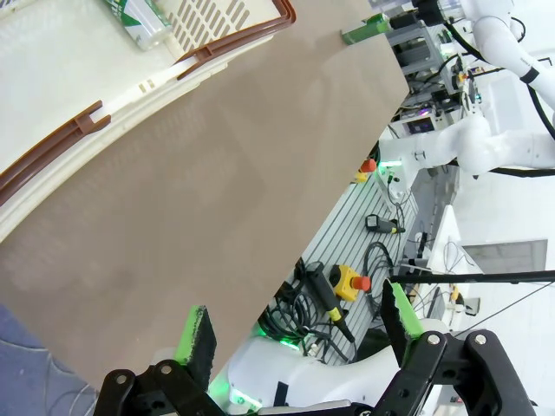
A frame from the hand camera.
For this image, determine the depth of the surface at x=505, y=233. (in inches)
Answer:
97.8 inches
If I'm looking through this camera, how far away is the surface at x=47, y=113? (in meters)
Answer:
0.284 meters
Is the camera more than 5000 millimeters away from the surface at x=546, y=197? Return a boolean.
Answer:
false
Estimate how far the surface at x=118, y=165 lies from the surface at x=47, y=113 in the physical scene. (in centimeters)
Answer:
11.4 centimeters
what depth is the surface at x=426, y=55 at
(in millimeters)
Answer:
2325 millimeters
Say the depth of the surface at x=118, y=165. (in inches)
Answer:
13.8 inches
